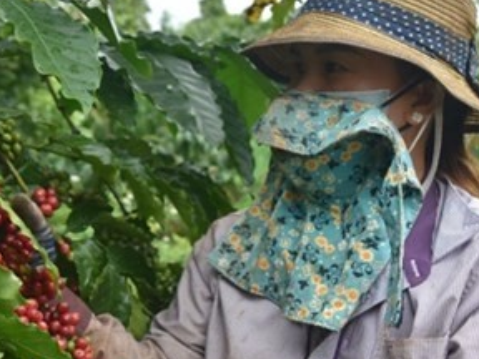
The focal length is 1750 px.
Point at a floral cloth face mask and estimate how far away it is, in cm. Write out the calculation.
Location: (325, 208)
Endpoints: (298, 321), (353, 95)
Size in the image = sqrt((353 - 298)^2 + (321 - 95)^2) = 233 px
Physical size ≈ 26.6 cm
Depth = focal length * physical size / size in the image = 1750 * 26.6 / 233 = 199.8 cm
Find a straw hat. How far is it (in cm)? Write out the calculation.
Location: (388, 24)
Endpoints: (305, 4), (474, 47)
Size in the image = sqrt((474 - 305)^2 + (47 - 4)^2) = 174 px
Physical size ≈ 20.4 cm
Depth = focal length * physical size / size in the image = 1750 * 20.4 / 174 = 205.2 cm
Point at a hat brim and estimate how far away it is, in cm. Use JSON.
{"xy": [370, 39], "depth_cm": 197.8}
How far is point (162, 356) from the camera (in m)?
2.059
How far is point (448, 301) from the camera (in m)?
1.916
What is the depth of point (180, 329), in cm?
209.0
